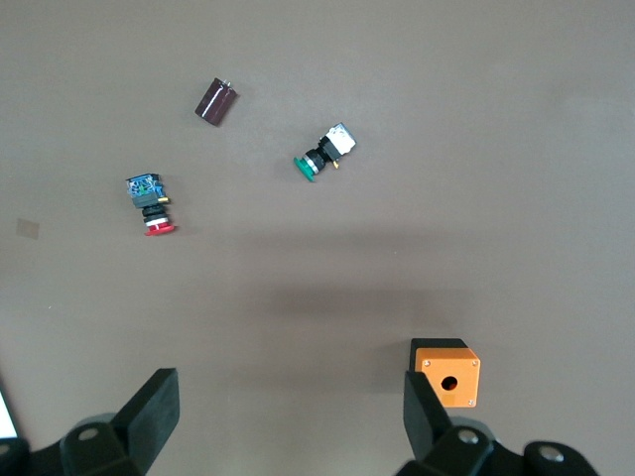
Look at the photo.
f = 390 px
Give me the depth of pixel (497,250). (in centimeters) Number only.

53.7

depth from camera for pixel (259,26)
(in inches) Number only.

18.8

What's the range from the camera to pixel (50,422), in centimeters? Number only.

58.4

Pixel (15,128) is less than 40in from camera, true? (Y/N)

Y.

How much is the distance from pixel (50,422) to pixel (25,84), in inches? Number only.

19.4

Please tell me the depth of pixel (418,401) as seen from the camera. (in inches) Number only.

4.9

